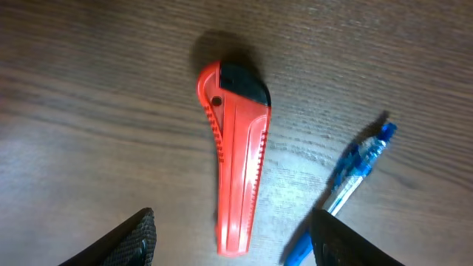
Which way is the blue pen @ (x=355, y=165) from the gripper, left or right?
Right.
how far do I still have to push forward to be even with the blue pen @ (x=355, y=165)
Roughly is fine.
About 53 millimeters.
